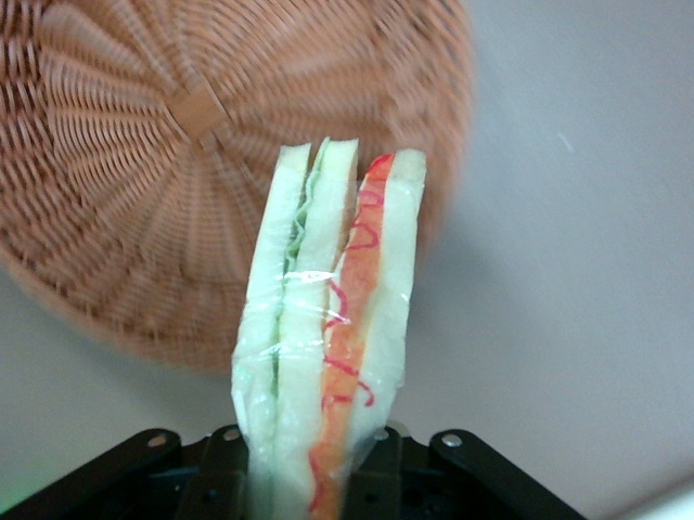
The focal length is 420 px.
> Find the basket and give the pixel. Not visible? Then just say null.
(142, 184)
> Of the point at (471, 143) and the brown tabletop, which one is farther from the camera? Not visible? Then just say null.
null
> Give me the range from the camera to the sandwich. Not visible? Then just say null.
0.12m
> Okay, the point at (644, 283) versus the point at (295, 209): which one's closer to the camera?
the point at (295, 209)
